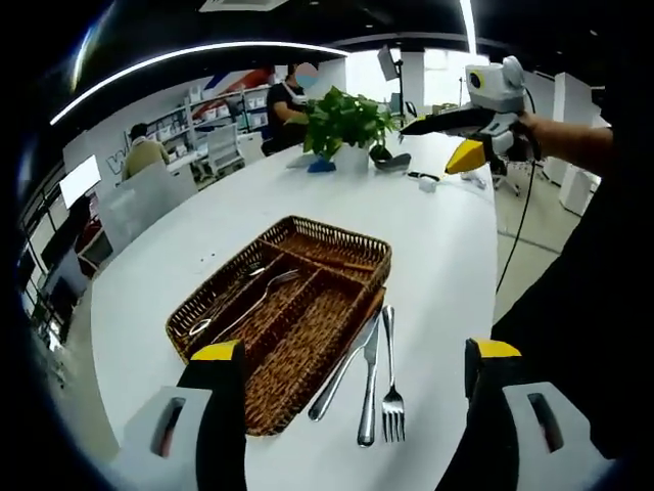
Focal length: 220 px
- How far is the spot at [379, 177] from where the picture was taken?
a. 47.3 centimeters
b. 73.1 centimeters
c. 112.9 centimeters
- b. 73.1 centimeters
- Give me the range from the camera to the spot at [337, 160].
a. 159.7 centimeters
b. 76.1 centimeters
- b. 76.1 centimeters
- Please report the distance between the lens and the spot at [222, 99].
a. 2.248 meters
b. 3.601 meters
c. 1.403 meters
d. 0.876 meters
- b. 3.601 meters
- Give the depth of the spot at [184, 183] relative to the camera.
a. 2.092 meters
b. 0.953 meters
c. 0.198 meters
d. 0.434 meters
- a. 2.092 meters
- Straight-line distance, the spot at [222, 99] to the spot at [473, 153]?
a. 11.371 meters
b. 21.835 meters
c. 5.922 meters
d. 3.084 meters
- c. 5.922 meters
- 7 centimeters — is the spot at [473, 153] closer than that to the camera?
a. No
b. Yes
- a. No
